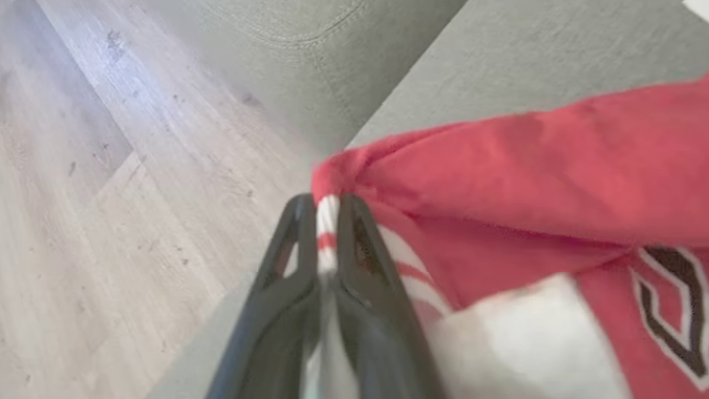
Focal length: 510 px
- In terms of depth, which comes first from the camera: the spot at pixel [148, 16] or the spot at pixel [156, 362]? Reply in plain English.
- The spot at pixel [156, 362], by the look of it.
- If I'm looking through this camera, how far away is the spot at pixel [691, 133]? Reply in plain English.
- Looks like 0.137 meters.
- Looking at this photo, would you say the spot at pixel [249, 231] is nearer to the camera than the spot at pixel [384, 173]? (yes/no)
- no
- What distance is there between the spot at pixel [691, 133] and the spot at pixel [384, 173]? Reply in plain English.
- About 0.082 meters, straight-line.
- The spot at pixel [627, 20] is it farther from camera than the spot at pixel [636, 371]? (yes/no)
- yes
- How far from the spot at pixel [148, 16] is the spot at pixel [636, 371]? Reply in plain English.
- ~1.342 meters
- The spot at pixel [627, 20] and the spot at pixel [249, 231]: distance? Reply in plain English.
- My estimate is 0.663 meters.
